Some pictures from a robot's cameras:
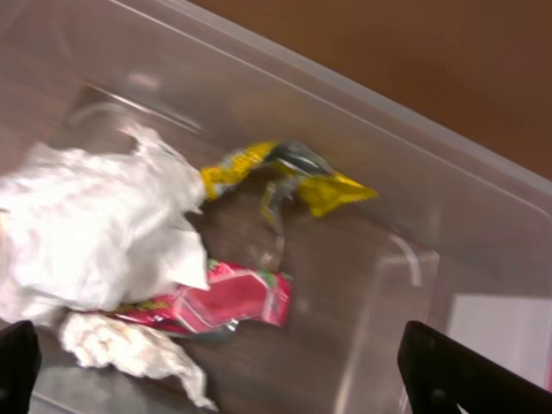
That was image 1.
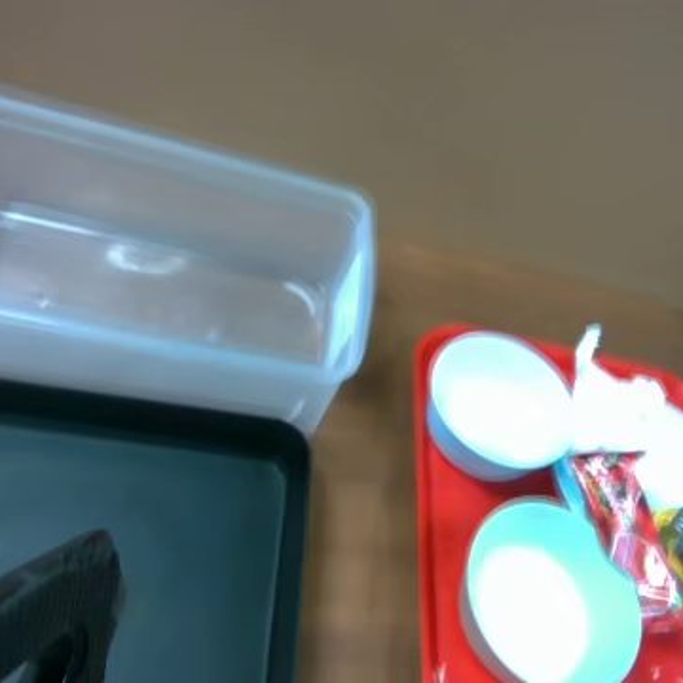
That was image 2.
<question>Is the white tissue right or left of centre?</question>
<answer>right</answer>
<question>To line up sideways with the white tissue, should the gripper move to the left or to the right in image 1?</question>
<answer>left</answer>
